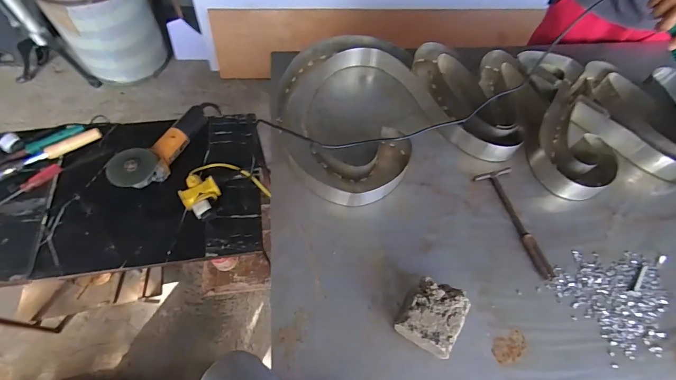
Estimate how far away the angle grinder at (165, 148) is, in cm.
87.3
